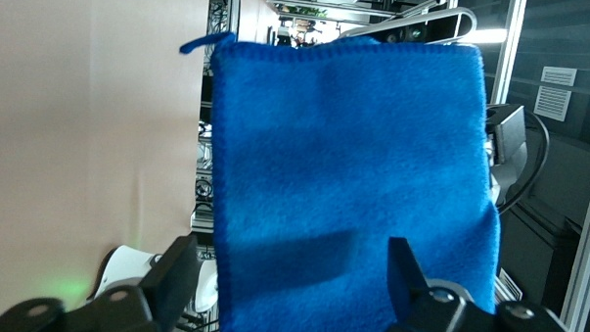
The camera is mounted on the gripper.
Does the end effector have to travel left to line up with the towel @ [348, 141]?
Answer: No.
